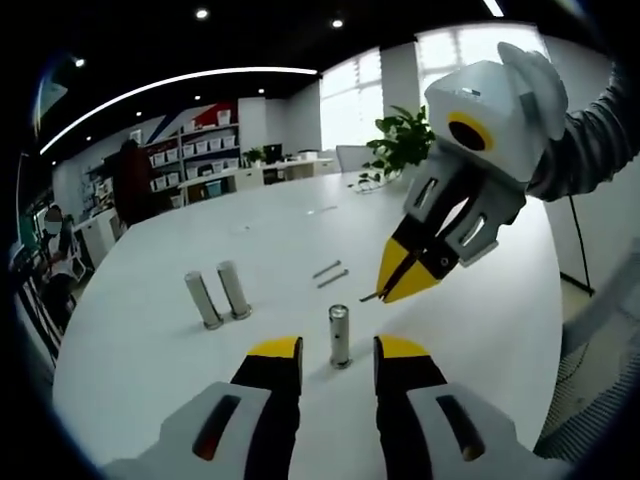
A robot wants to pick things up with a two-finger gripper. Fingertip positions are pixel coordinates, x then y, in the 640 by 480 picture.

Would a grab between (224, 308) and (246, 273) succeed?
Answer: Yes

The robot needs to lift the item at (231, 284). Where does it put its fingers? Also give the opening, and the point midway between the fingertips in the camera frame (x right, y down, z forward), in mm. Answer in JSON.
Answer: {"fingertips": [[221, 288], [244, 290]], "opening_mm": 30, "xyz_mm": [-107, 47, 205]}

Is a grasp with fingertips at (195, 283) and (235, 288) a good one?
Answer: No

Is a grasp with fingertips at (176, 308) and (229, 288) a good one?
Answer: No

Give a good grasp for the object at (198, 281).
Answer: [[191, 318], [212, 283]]

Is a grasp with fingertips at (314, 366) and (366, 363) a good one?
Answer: No

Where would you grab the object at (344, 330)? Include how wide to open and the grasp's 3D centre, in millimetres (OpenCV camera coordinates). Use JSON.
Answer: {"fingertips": [[316, 339], [362, 337]], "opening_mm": 35, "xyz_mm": [5, 71, 149]}

